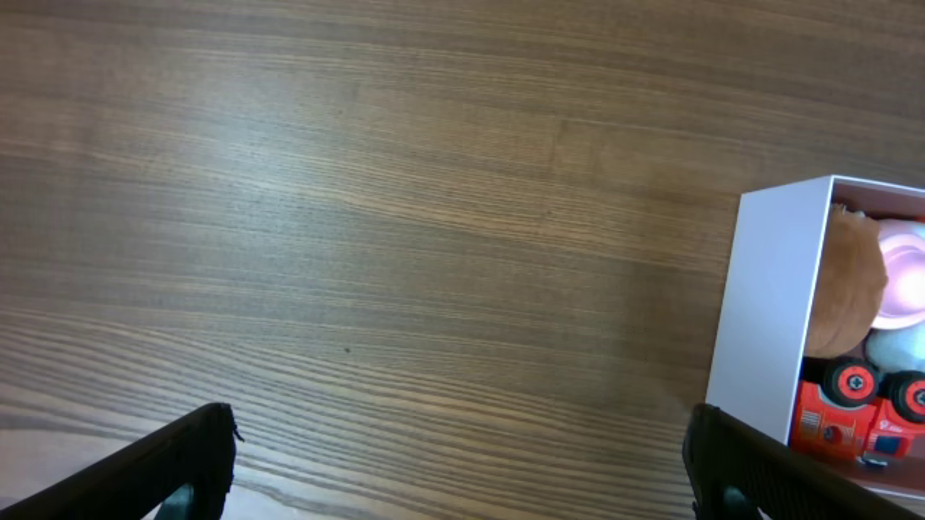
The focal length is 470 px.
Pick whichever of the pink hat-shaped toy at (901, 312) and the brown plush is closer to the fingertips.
the brown plush
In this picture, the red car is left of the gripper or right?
right
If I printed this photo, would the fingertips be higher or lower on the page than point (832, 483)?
higher
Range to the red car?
0.319 m
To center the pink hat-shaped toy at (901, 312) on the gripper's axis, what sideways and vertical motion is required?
right: 0.304 m, down: 0.102 m
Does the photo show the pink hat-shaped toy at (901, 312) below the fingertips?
no
